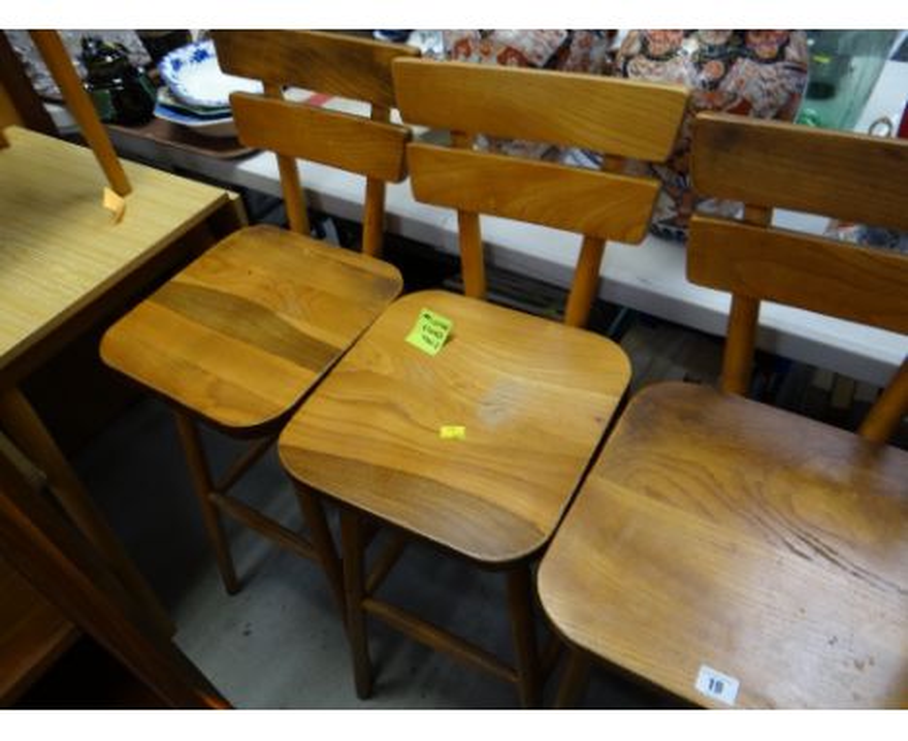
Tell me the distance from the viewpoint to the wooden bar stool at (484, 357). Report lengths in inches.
Around 45.7in.
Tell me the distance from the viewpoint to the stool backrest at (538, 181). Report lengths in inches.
Around 44.3in.
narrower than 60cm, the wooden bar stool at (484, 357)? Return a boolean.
True
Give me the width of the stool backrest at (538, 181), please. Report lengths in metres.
Around 0.326m.
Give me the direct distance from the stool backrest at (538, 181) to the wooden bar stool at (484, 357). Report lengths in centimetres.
Around 23.5cm.
